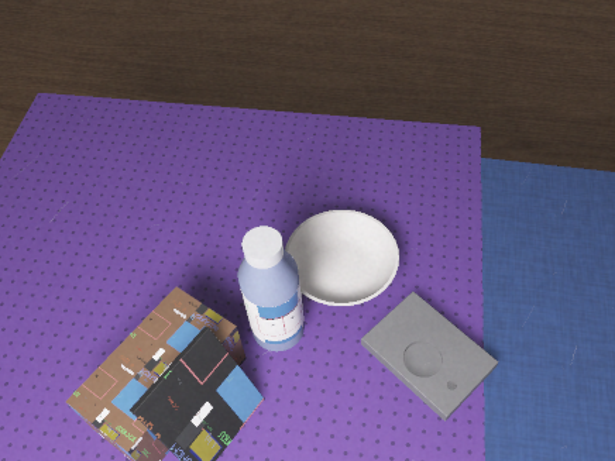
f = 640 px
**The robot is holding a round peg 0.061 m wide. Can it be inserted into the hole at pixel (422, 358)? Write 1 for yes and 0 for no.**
0

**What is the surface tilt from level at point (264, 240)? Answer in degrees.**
0°

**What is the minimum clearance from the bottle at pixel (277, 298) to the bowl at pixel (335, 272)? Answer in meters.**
0.008 m

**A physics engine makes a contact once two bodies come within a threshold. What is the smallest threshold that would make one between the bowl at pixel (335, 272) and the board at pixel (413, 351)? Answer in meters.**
0.019 m

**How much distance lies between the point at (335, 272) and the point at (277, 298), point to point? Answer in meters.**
0.128 m

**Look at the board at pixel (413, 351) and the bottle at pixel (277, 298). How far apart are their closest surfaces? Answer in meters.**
0.054 m

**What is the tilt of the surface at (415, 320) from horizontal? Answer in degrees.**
0°

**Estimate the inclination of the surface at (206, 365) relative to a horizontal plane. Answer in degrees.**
63°

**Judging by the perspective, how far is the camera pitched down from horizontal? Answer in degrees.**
55°

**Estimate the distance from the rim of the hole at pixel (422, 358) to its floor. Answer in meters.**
0.005 m

